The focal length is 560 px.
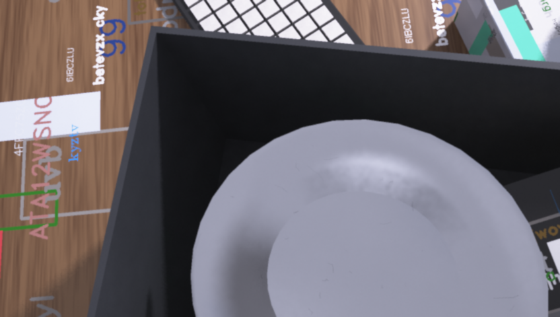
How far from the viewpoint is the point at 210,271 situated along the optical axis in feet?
1.126

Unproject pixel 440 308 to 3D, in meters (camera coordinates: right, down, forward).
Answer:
(0.094, 0.088, 0.327)

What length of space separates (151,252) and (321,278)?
112mm

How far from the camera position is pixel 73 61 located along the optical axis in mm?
575

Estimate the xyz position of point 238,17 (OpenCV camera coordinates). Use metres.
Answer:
(-0.041, -0.141, 0.554)

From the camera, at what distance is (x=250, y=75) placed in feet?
1.211

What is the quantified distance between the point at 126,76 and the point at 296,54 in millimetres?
291

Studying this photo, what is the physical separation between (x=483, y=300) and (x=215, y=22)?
14.41 inches

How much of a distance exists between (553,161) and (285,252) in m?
0.252

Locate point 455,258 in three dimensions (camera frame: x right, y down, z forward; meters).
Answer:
(0.101, 0.058, 0.320)

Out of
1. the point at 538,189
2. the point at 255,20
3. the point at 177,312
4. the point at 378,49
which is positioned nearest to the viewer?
the point at 378,49

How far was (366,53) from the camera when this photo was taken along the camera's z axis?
12.26 inches

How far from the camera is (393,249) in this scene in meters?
0.329

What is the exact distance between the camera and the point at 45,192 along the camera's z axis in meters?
0.541

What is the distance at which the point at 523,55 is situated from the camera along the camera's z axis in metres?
0.450

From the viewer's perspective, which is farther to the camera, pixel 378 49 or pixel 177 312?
pixel 177 312

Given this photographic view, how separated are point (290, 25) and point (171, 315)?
29.4 centimetres

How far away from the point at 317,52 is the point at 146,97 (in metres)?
0.103

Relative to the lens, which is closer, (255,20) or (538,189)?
(538,189)

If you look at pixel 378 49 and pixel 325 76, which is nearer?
pixel 378 49

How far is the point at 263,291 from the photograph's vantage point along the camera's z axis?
351 mm

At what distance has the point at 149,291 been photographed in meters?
0.367

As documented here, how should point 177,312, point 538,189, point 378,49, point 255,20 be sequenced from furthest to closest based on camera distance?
point 255,20
point 177,312
point 538,189
point 378,49
